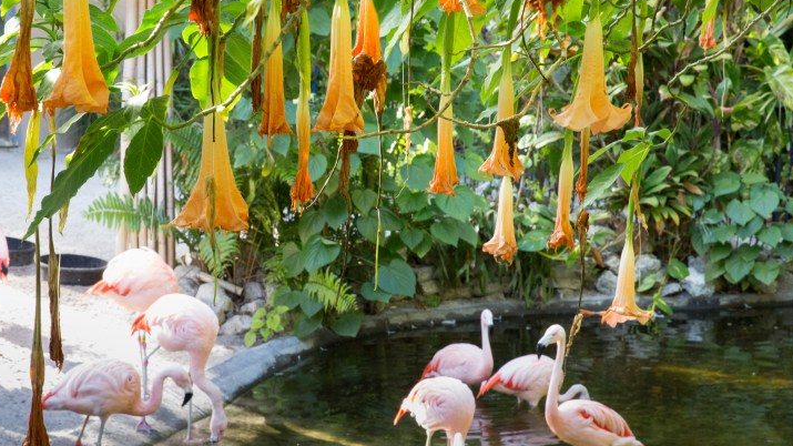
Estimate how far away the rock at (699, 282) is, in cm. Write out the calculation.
Edges: (688, 267), (712, 295)
True size: about 23.4 cm
Apparent size = sqrt((712 - 688)^2 + (295 - 267)^2) = 37 px
Focal length: about 1140 px
Distance = focal length * true size / apparent size = 1140 * 23.4 / 37 = 721.0 cm
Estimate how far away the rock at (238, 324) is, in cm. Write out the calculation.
Edges: (220, 325), (251, 324)
True size: about 17.7 cm
Apparent size = sqrt((251 - 220)^2 + (325 - 324)^2) = 31 px
Distance = focal length * true size / apparent size = 1140 * 17.7 / 31 = 650.9 cm
